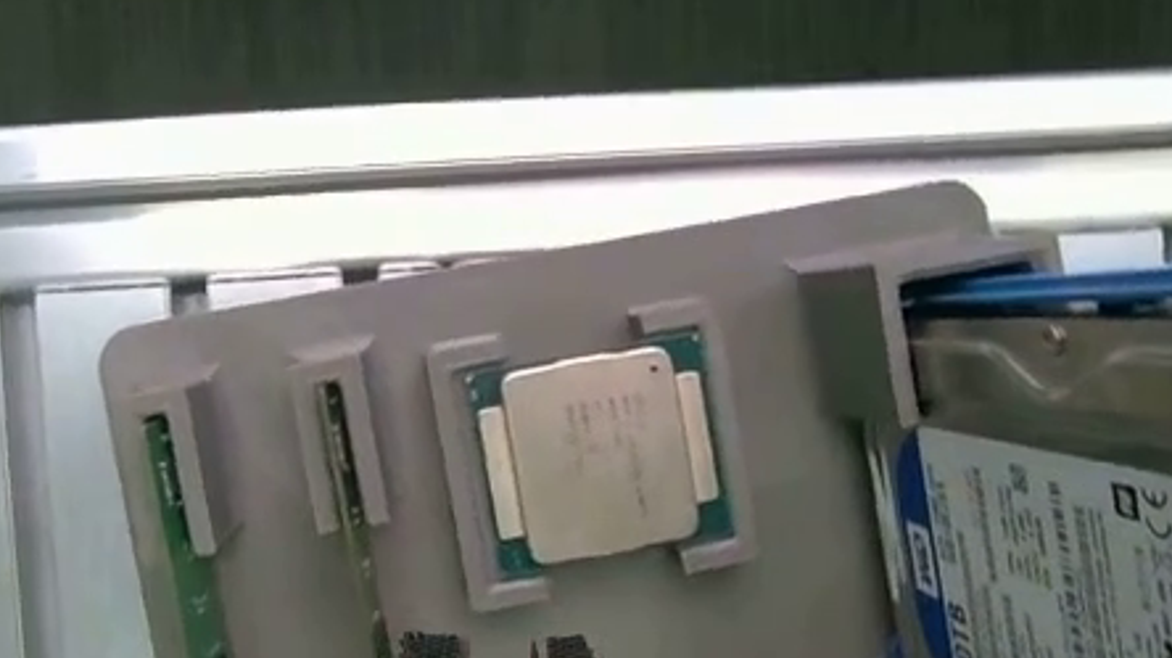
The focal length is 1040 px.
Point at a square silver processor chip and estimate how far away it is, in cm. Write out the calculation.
Location: (592, 421)
Edge pixels: (582, 357), (617, 552)
Size in pixels = sqrt((617 - 582)^2 + (552 - 357)^2) = 198 px
True size: about 4.3 cm
Distance from the camera = focal length * true size / size in pixels = 1040 * 4.3 / 198 = 22.6 cm
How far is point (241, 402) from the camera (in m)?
0.236
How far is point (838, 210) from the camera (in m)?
0.242
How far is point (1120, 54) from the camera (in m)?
1.114
